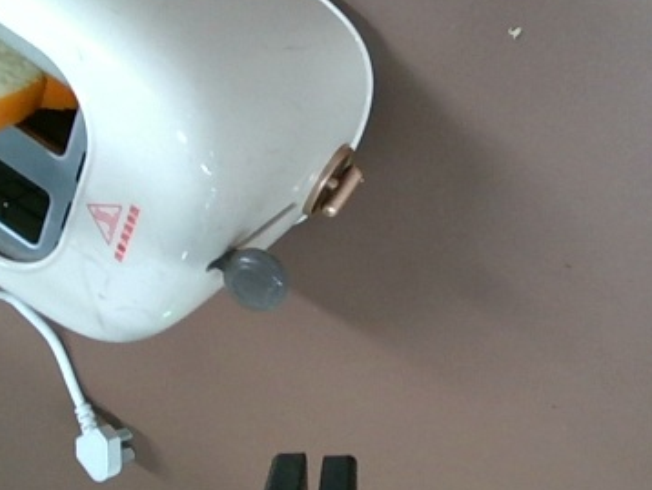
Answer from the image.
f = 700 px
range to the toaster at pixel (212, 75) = 23 centimeters
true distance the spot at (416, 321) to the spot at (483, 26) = 17 centimeters
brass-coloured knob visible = yes
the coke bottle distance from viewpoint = not in the image
